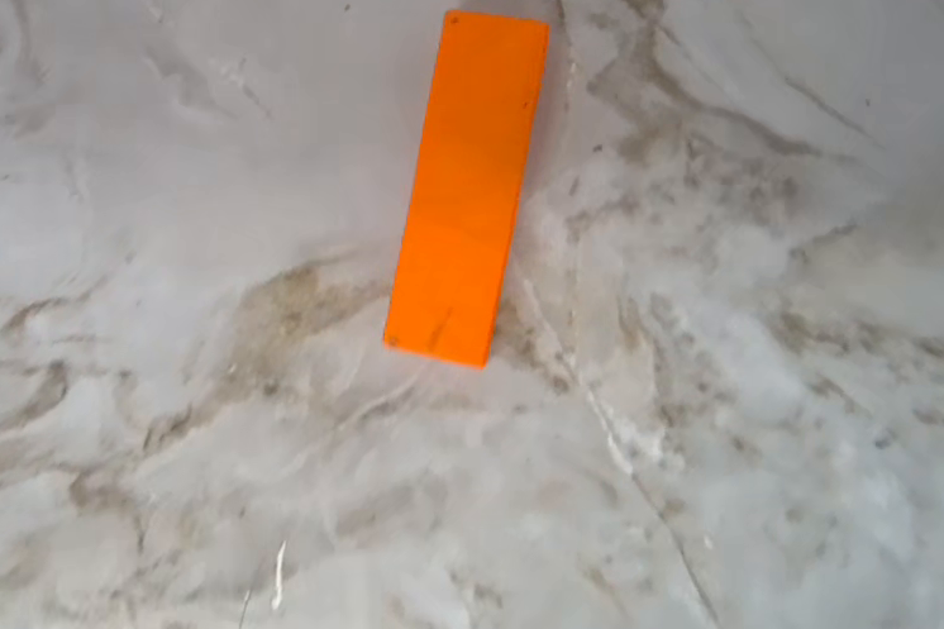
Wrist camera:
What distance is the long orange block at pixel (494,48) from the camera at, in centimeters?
Maybe 23 cm.
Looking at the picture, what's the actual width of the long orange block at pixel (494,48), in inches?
Probably around 1 in.
